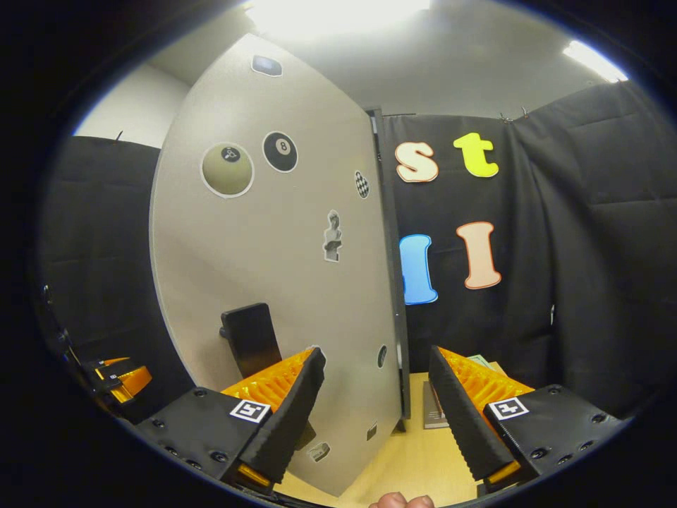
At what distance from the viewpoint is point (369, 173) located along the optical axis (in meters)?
0.36

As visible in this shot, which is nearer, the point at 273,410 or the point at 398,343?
the point at 273,410

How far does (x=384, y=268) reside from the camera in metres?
0.38

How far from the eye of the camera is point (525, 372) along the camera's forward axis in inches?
25.14

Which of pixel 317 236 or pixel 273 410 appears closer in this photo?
pixel 273 410

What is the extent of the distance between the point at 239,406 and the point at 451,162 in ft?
3.64

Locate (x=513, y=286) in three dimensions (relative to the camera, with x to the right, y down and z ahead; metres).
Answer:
(0.738, 0.158, 0.738)

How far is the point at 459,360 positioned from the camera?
0.11 metres

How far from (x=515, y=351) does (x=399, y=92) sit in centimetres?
166.2

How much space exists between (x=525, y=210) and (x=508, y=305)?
1.607 feet

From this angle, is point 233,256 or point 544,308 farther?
point 544,308

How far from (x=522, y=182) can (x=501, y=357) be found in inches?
37.45

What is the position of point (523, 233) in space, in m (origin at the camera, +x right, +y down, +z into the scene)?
(0.786, -0.107, 0.720)

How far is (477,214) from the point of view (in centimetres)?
81.7

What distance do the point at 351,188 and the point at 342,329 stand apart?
21.2 cm

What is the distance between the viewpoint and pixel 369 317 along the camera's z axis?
312mm

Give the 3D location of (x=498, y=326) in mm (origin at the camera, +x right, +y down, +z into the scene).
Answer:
(697, 367, 759)

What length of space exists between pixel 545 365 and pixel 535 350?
11.6cm

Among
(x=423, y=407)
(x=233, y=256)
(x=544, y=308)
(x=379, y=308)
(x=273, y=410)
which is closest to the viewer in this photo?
(x=273, y=410)

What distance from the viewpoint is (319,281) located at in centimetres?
22.7

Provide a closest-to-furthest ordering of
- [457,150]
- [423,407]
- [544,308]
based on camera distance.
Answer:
[423,407] → [544,308] → [457,150]

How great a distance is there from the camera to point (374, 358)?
0.31 m

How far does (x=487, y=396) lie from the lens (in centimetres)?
6.7
